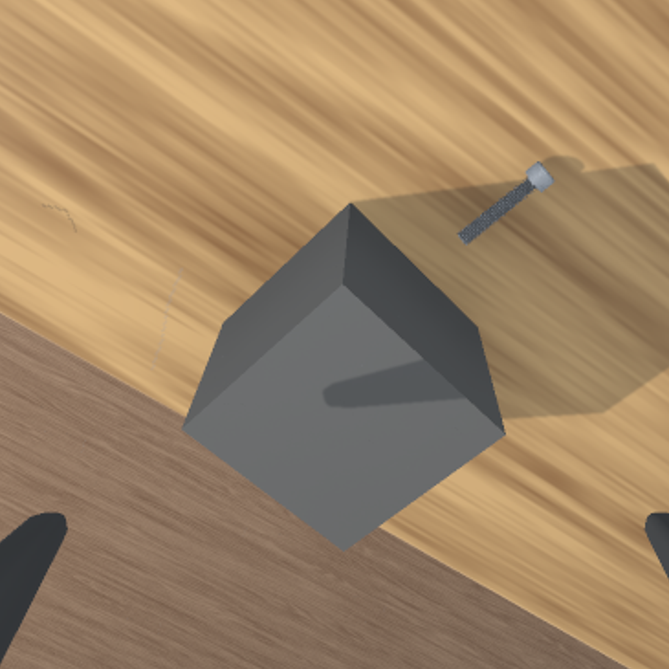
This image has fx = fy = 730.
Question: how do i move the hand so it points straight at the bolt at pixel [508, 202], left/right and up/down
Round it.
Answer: right: 4 cm, up: 4 cm

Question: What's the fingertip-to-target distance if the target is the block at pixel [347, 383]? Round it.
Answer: 3 cm

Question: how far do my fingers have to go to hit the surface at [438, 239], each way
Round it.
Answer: right: 2 cm, up: 3 cm, forward: 7 cm

